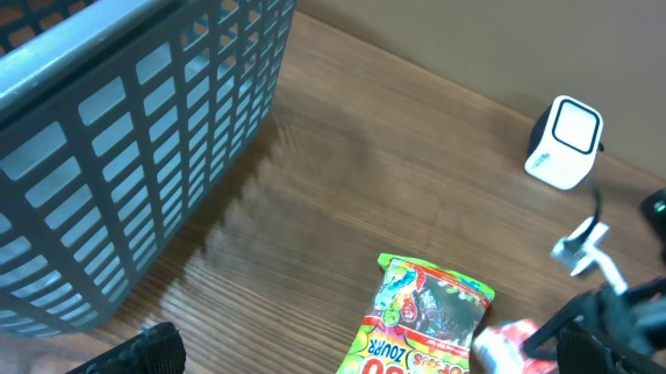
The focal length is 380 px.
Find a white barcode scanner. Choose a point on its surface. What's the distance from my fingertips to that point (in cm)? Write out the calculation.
Where the fingertips would meet: at (369, 343), depth ~ 9.5 cm
White barcode scanner: at (566, 131), depth ~ 57.9 cm
Forward = object depth - fingertip depth = 57.9 - 9.5 = 48.4 cm
Right of the fingertips ~ 29.9 cm
Down from the fingertips ~ -15.4 cm
Total distance = sqrt(forward**2 + right**2 + down**2) = sqrt(48.4**2 + 29.9**2 + (-15.4)**2) = 58.9 cm
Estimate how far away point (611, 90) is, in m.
0.623
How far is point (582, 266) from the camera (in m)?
0.371
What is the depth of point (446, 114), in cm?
63.4
